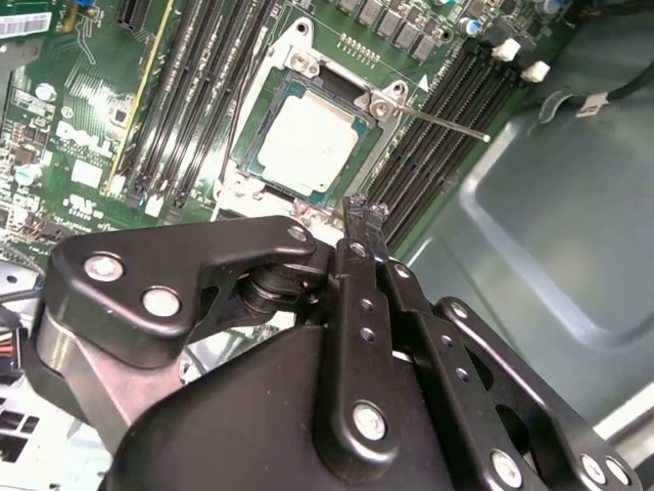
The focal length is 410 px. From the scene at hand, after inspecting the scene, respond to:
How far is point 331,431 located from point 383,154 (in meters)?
0.18

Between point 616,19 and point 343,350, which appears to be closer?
point 343,350

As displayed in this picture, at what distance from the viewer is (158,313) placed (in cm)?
6.8

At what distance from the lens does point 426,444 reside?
0.07 meters

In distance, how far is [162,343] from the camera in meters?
0.07

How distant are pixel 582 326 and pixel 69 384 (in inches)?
6.15

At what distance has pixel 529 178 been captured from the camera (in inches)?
7.73

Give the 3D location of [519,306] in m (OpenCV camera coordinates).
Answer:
(0.082, 0.027, 0.171)

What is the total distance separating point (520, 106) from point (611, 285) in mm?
115

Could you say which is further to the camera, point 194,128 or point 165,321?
point 194,128

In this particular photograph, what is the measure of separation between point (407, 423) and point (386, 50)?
0.570 feet

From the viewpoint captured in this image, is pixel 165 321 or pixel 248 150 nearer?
pixel 165 321

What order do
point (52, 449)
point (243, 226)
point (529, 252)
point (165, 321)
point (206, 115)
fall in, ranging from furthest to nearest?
point (52, 449) → point (206, 115) → point (529, 252) → point (243, 226) → point (165, 321)

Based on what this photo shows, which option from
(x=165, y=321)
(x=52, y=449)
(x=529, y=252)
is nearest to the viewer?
(x=165, y=321)

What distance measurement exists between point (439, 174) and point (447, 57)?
0.06m

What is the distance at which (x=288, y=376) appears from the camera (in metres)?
0.07

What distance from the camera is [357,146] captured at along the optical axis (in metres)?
0.21

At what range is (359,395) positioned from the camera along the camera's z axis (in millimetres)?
67

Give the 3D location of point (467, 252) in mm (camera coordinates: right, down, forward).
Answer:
(75, 5, 213)

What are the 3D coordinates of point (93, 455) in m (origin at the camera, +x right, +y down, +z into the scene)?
(-0.118, 0.108, 0.203)

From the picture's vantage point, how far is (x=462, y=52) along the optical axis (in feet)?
0.65

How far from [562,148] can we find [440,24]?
82 millimetres

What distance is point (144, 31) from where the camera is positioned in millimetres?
180
